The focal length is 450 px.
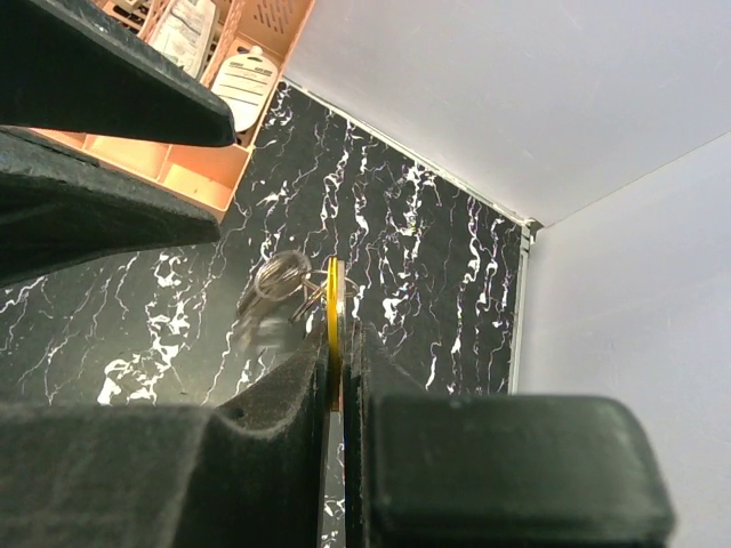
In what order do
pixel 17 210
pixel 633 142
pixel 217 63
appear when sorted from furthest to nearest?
1. pixel 633 142
2. pixel 217 63
3. pixel 17 210

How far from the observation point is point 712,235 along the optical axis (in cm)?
57.7

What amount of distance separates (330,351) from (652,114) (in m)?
0.73

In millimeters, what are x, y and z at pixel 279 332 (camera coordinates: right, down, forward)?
(-109, 68, 564)

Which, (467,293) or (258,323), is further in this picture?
(467,293)

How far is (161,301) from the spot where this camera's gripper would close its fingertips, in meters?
0.42

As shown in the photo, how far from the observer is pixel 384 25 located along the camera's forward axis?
2.096ft

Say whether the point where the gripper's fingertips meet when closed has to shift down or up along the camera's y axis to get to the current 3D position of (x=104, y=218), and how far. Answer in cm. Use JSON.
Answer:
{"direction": "up", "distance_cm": 3.1}

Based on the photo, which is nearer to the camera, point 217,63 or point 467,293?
point 217,63

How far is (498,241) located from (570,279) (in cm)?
14.0

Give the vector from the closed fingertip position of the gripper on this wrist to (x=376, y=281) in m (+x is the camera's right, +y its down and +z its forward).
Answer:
(0.023, -0.012, 0.512)

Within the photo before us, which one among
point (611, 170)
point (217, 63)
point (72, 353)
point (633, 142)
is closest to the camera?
point (72, 353)

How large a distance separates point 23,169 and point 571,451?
0.335 feet

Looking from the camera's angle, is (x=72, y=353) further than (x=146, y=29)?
No

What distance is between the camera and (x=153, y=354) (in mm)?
487

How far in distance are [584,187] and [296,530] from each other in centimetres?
85.3

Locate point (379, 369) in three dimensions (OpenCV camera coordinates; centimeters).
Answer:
(0.3, 2.0, 10.0)

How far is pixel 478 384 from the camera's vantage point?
68.7 centimetres

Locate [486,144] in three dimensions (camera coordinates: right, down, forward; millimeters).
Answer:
(206, -230, 771)

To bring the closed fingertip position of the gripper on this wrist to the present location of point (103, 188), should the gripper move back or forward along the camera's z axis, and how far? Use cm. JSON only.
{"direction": "back", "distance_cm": 5.3}

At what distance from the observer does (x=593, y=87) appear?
64.2cm

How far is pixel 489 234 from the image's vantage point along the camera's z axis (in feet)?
2.69

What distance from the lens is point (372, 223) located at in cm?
69.6

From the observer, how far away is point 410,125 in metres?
0.77

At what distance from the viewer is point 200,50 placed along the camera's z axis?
0.61 m

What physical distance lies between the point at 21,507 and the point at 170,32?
27.23 inches

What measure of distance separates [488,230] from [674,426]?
0.42 metres
